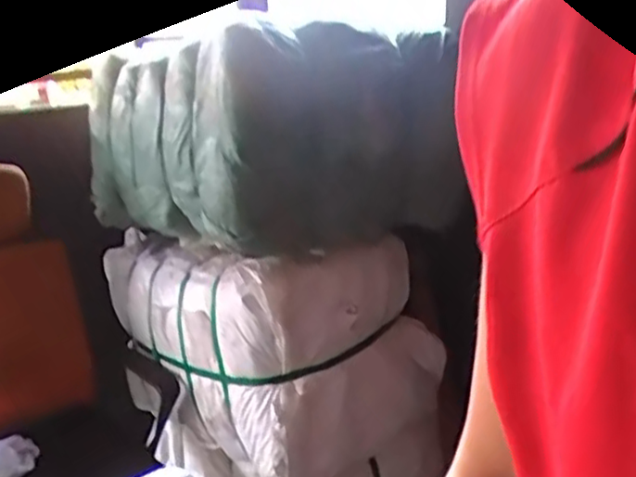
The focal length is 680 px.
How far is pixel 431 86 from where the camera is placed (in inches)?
55.93

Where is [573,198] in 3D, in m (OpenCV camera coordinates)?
(0.099, -0.016, 0.264)

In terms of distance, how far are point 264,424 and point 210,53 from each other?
0.73m

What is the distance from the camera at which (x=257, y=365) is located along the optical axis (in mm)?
1344

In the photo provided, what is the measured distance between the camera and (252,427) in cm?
141.0

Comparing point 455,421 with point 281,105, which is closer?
point 281,105

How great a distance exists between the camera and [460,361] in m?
1.72

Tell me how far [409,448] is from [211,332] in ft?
1.76

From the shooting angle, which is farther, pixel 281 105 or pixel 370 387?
pixel 370 387

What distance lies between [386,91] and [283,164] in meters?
0.27

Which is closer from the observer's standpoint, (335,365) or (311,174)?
(311,174)

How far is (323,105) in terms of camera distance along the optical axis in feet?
4.13

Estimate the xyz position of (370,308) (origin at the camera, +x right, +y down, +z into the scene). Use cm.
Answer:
(11.1, 14.8, 144.3)

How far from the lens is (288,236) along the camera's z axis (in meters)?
1.31

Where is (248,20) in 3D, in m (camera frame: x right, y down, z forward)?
(-0.122, -0.378, 1.184)

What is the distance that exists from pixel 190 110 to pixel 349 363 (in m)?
0.61

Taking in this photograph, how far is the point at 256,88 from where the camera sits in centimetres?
119.0

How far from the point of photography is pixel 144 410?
1.99m

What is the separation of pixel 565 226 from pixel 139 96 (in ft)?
4.45

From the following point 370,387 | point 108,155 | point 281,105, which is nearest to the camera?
point 281,105

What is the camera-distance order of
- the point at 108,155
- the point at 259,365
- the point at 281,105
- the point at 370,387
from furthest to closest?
the point at 108,155, the point at 370,387, the point at 259,365, the point at 281,105

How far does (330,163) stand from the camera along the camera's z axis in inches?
50.90

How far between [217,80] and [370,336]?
636 mm
